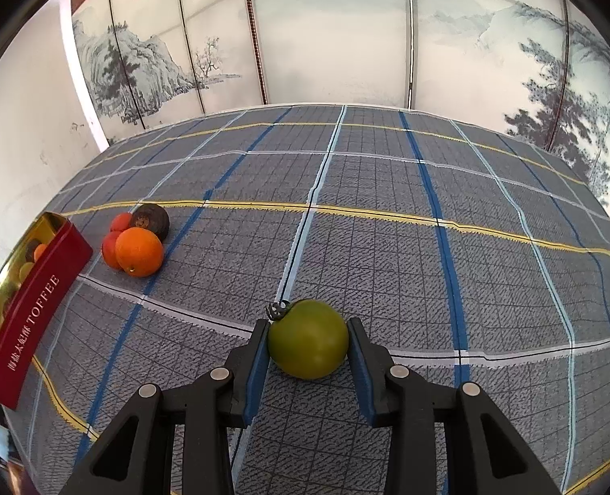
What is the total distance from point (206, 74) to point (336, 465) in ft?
4.13

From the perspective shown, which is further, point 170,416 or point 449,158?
point 449,158

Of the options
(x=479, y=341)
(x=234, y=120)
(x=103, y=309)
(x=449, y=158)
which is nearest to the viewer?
(x=479, y=341)

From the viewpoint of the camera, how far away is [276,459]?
0.266 ft

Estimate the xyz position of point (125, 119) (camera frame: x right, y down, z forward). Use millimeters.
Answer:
(-1160, -853, 1123)

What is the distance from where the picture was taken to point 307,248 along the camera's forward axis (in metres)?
0.17

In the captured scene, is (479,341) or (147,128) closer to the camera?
(479,341)

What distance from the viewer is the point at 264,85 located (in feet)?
2.38

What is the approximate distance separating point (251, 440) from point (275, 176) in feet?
0.73

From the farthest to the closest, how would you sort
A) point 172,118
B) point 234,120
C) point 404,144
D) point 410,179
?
1. point 172,118
2. point 234,120
3. point 404,144
4. point 410,179

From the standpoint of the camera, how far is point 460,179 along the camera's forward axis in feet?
0.72

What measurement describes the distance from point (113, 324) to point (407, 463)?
194mm

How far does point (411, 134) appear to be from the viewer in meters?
0.31

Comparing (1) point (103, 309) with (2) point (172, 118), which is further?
(2) point (172, 118)

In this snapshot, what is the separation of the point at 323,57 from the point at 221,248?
29.72 inches

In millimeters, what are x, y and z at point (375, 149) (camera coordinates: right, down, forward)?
(83, -119, 271)

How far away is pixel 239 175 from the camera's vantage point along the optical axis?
0.25 metres

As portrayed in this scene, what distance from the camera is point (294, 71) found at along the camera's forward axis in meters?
0.67

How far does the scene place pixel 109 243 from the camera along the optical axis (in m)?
0.16

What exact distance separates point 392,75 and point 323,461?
86.1 centimetres

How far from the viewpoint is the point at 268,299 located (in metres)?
0.14

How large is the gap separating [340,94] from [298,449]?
0.87m

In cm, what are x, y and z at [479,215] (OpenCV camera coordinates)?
(15.5, -3.1, 17.9)
